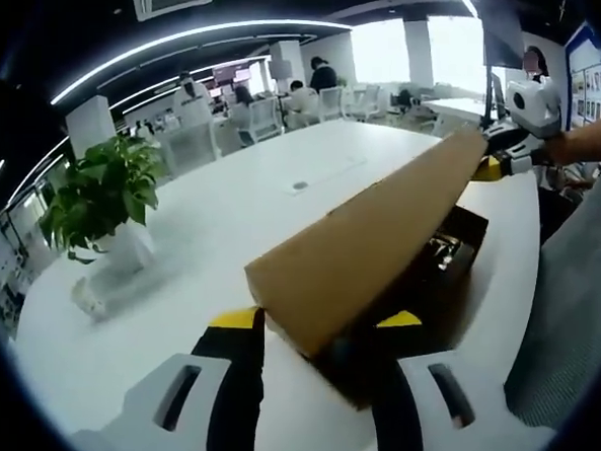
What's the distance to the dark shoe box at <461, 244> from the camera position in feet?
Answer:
0.8 ft
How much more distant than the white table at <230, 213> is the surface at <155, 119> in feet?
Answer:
13.9 ft
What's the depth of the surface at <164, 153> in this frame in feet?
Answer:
4.8 ft
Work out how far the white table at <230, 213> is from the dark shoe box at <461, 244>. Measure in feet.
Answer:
1.6 ft
